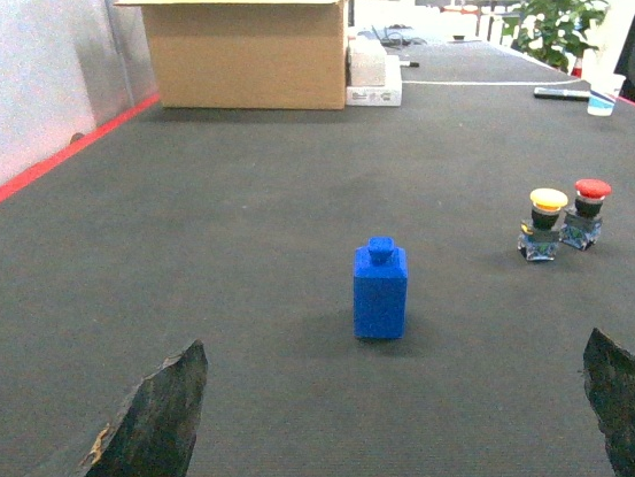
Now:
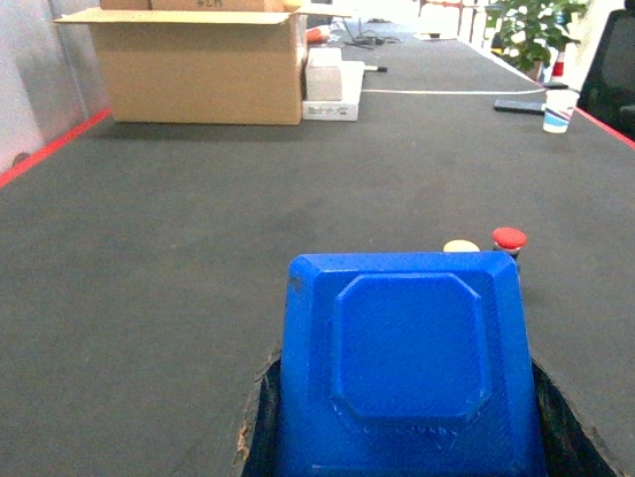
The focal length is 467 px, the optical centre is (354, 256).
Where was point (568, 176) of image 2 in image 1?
[623, 151]
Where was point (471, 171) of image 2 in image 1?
[524, 147]
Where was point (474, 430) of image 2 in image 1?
moved
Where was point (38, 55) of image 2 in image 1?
[93, 42]
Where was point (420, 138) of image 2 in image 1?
[467, 120]
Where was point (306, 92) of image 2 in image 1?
[349, 78]
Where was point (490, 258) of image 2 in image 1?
moved
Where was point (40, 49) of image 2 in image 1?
[95, 37]
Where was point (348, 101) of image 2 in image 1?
[391, 87]
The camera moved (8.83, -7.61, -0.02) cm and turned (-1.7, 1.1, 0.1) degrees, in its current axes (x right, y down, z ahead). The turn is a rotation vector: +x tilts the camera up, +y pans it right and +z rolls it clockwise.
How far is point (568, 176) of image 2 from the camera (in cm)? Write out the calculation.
Same point in image 1: (623, 151)
Lens distortion: small
Corrected for the turn = (623, 151) rotated by (1.7, -1.1, -0.1) degrees = (613, 137)
Parallax in x = 613 − 568 = 45 px
Pixels from centre = 613 − 354 = 259 px
Depth = (focal length × move right − pixels from centre × move ahead) ÷ parallax = (467 × 8.83 − 259 × (-0.02)) ÷ 45 = (4123.61 − (-5.18)) ÷ 45 = 4128.79 ÷ 45 = 91.8 cm
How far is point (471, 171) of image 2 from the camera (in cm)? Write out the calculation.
Same point in image 1: (524, 147)
Lens distortion: small
Corrected for the turn = (524, 147) rotated by (1.7, -1.1, -0.1) degrees = (515, 133)
Parallax in x = 515 − 471 = 44 px
Pixels from centre = 515 − 354 = 161 px
Depth = (focal length × move right − pixels from centre × move ahead) ÷ parallax = (467 × 8.83 − 161 × (-0.02)) ÷ 44 = (4123.61 − (-3.22)) ÷ 44 = 4126.83 ÷ 44 = 93.8 cm
